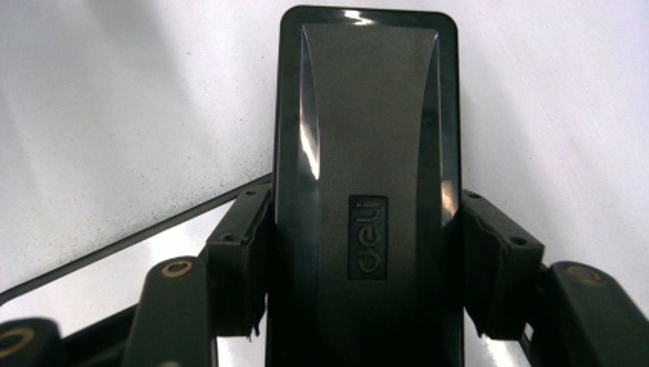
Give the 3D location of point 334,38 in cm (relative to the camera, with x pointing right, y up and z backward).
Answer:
(0.3, 3.5, -8.0)

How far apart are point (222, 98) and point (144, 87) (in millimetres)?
29

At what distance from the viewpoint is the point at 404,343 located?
0.07 m

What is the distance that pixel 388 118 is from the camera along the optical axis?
79 millimetres

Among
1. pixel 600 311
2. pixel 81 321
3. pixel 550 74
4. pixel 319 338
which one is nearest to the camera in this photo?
pixel 600 311

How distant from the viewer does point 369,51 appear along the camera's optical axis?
8.0cm

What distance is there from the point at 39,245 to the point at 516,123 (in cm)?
17.3

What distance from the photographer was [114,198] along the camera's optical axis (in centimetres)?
11.4

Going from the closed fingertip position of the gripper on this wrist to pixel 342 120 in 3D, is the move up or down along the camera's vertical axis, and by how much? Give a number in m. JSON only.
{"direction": "up", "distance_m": 0.021}

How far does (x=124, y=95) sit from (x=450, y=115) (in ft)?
0.36

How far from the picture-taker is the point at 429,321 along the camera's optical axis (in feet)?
0.24

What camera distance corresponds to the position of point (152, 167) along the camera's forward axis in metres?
0.12

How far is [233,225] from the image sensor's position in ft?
0.22

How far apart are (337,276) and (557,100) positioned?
0.366ft

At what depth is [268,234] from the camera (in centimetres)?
7.5

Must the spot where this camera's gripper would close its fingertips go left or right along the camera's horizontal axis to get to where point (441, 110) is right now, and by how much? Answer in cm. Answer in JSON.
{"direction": "right", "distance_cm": 1.9}

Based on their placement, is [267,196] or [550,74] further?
[550,74]

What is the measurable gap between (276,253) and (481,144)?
87 mm

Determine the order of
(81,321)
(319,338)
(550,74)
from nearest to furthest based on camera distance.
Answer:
(319,338) → (81,321) → (550,74)

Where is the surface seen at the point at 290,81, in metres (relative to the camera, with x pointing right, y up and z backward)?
(-0.008, 0.024, -0.079)

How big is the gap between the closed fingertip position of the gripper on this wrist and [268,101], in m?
0.05

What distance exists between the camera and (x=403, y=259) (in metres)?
0.08

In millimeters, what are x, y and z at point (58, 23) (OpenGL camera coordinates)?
(-98, 59, -122)

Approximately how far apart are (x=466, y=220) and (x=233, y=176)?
0.251ft

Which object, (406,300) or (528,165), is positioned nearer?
(406,300)

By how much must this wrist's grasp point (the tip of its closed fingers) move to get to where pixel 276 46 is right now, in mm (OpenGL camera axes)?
(-27, 57, -11)

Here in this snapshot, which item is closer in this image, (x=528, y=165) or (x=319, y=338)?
(x=319, y=338)
